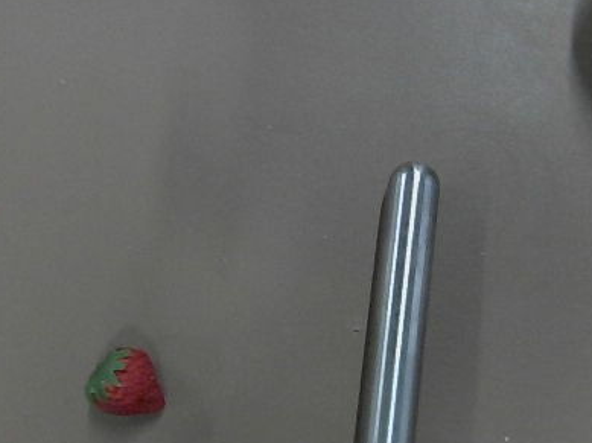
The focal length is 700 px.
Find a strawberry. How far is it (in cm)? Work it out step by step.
Position in the image: (124, 388)
Opposite edges: (86, 396), (154, 373)
Size in the image = sqrt((154 - 86)**2 + (396 - 373)**2) = 72 px
Real size ~ 3.2 cm
Depth = focal length * real size / size in the image = 700 * 3.2 / 72 = 31.1 cm
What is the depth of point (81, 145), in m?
0.369
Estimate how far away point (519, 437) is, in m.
0.321
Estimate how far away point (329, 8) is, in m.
0.362
